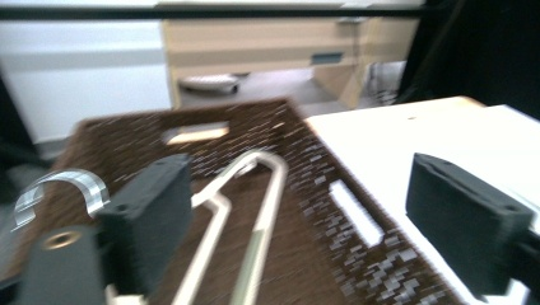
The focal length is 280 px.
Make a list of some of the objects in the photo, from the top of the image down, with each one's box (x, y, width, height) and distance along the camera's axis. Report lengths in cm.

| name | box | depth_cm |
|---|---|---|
| wooden desk | [163, 18, 255, 91] | 163.0 |
| wooden desk | [307, 98, 233, 206] | 54.0 |
| brown wicker basket | [8, 99, 454, 205] | 31.8 |

